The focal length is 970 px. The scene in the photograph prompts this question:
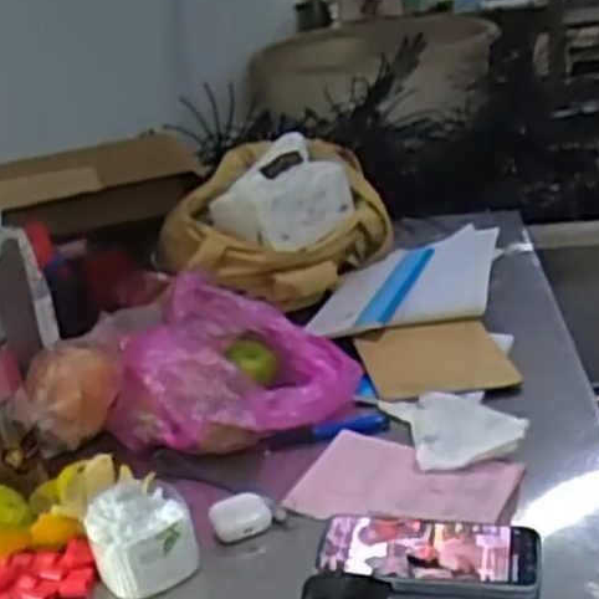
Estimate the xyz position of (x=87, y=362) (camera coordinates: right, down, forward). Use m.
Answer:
(-0.208, 0.061, 0.945)

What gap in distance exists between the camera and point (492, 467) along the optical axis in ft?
2.697

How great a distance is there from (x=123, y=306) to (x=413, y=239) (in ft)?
1.786

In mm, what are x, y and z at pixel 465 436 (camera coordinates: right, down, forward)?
(143, 118, 836)

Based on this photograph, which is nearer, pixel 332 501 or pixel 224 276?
pixel 332 501

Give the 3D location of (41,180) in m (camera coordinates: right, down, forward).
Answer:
(-0.315, -0.145, 1.190)

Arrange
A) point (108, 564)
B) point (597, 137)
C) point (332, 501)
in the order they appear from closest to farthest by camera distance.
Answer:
point (108, 564) → point (332, 501) → point (597, 137)

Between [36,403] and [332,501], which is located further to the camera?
[36,403]

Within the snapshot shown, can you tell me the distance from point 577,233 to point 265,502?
0.963 meters

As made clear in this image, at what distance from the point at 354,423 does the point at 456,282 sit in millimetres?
402

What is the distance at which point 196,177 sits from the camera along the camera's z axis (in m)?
1.240

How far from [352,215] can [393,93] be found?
57.2cm

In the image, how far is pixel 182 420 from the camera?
86.5cm

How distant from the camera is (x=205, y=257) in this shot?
1134 mm

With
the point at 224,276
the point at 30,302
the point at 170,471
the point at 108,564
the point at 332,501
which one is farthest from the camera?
the point at 224,276

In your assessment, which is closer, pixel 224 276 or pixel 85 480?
pixel 85 480

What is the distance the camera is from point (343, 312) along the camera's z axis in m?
1.148

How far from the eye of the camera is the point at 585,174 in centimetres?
187.6

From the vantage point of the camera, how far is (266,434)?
0.884m

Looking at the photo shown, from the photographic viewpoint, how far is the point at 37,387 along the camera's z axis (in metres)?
0.920

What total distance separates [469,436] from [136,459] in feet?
1.060

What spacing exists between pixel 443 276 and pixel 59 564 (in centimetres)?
63.2

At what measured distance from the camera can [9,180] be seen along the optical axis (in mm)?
1186
